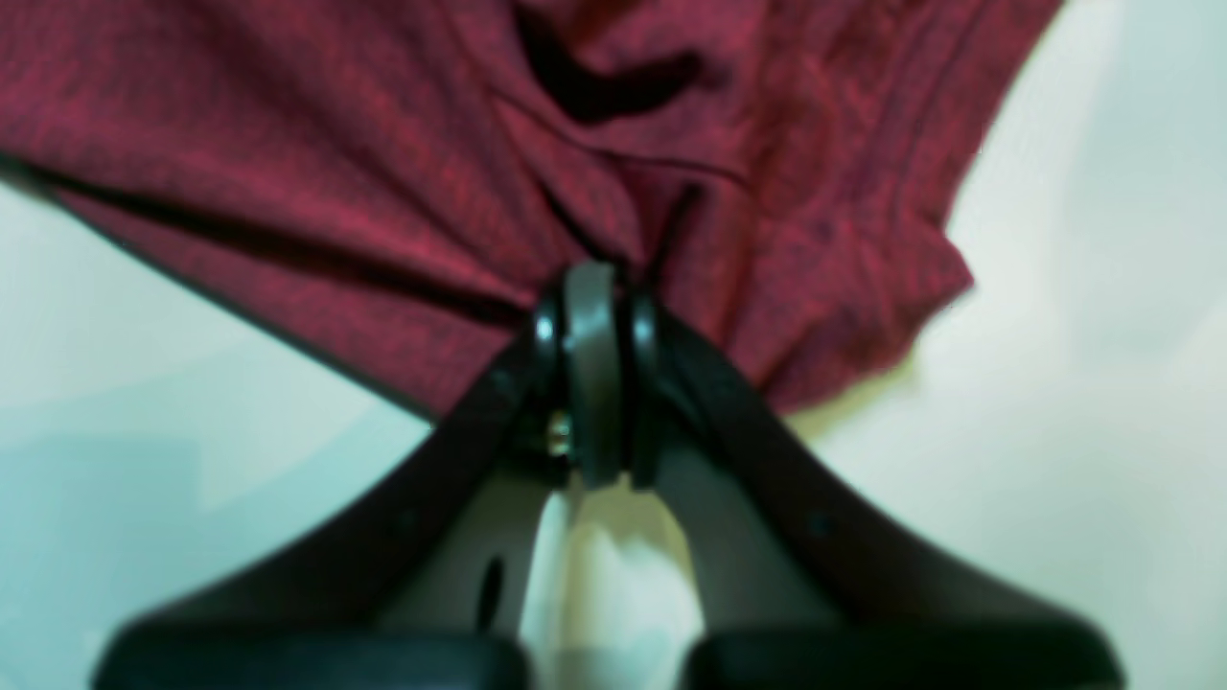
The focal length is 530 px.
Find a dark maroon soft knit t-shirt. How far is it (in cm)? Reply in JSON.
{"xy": [364, 159], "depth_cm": 10.7}
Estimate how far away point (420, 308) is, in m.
0.110
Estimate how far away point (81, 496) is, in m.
0.107
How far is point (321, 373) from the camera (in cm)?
11.3
